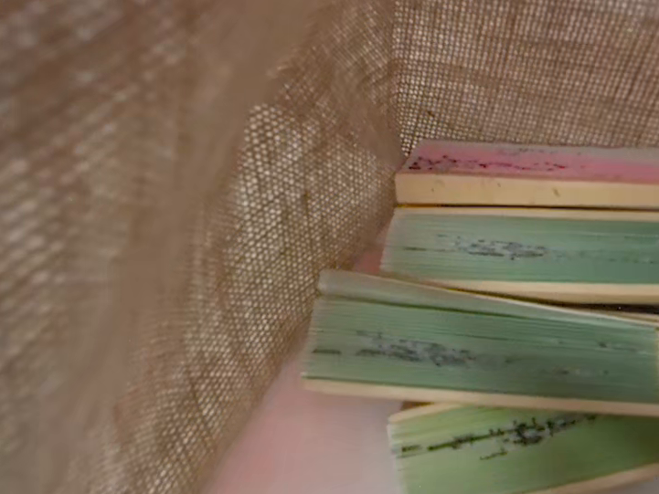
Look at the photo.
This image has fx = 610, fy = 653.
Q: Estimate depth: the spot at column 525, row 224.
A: 21.4 centimeters.
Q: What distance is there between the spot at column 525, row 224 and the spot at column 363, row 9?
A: Estimated: 9.0 centimeters.
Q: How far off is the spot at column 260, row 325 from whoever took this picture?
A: I'd estimate 20.6 centimeters.
